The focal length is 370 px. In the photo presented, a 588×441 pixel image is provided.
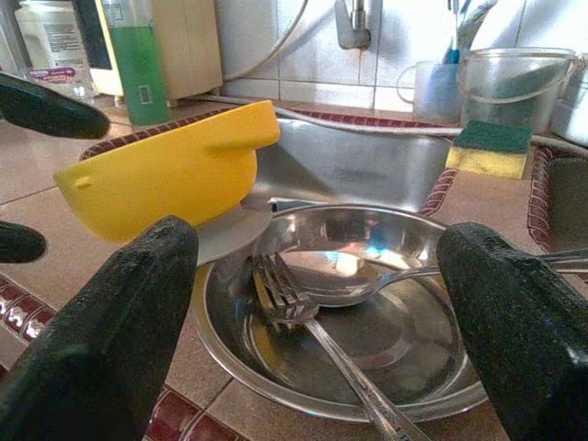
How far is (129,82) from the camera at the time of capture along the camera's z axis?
0.52m

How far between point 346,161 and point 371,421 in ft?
1.61

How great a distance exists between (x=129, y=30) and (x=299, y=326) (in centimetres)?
49.1

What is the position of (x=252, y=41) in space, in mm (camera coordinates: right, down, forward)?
(-80, -320, 678)

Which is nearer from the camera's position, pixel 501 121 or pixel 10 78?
pixel 10 78

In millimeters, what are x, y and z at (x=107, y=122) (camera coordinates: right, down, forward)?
(-105, -52, 205)

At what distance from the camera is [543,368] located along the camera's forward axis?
6.1 cm

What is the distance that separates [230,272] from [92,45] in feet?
2.18

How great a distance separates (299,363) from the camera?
15.7 centimetres

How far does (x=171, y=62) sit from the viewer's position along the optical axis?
593 mm

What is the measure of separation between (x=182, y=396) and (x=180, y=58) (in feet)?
1.92

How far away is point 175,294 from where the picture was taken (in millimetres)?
81

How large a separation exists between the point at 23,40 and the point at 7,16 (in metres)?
0.05

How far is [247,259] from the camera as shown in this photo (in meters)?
0.20

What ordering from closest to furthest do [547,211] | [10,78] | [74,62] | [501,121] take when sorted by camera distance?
[10,78], [547,211], [501,121], [74,62]

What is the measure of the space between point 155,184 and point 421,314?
0.14 metres

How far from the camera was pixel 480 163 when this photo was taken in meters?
0.35

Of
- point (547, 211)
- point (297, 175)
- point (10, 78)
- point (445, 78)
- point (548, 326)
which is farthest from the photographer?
point (297, 175)

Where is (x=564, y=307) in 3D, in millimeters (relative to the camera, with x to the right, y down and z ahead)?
(45, 15, 62)

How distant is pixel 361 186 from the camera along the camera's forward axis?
58.1cm

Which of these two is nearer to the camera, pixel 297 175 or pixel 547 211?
pixel 547 211

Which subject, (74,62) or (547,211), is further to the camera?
(74,62)

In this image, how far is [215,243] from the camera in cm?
18.7
